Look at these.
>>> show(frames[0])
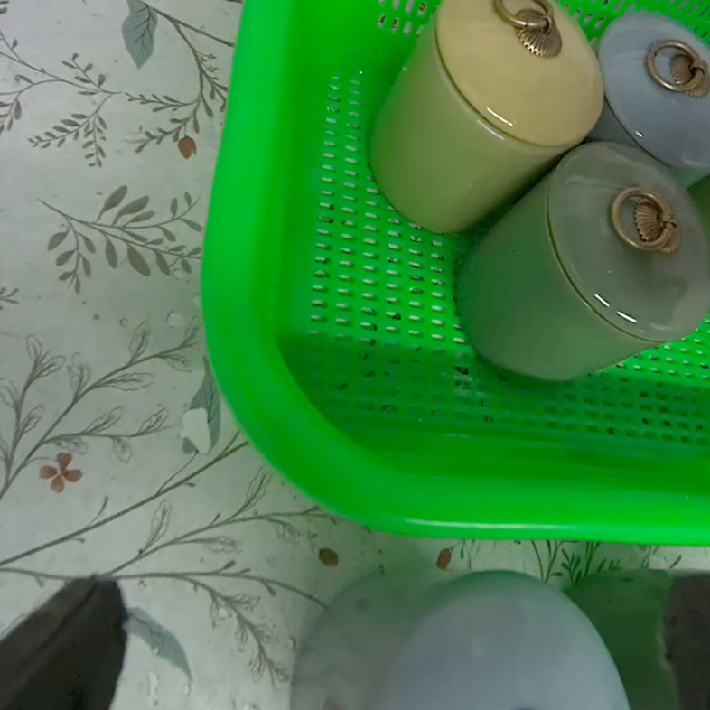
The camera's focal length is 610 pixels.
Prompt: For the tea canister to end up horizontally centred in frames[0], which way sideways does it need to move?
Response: Left.

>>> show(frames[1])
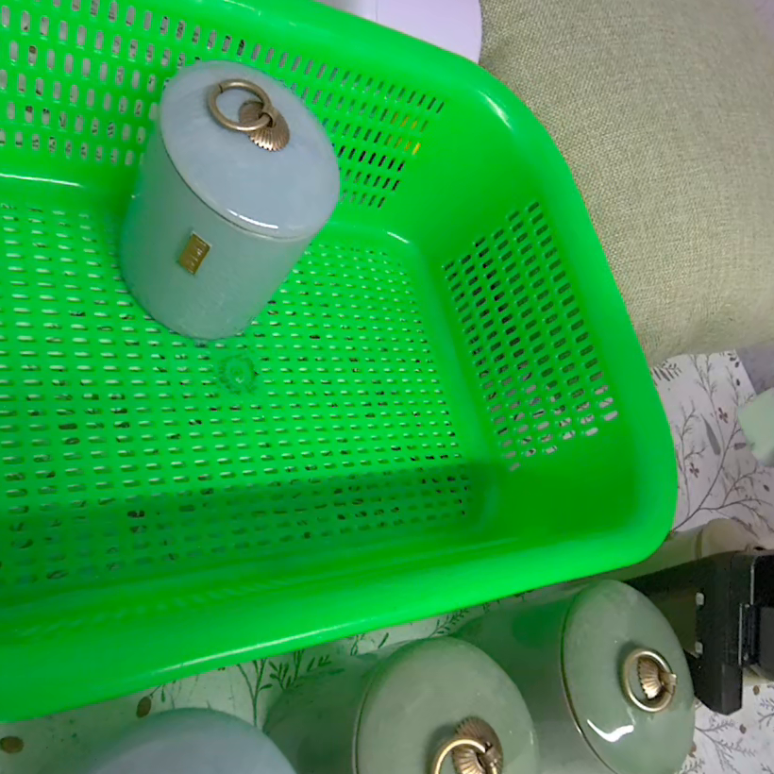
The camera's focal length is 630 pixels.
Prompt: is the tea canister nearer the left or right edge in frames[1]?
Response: Left.

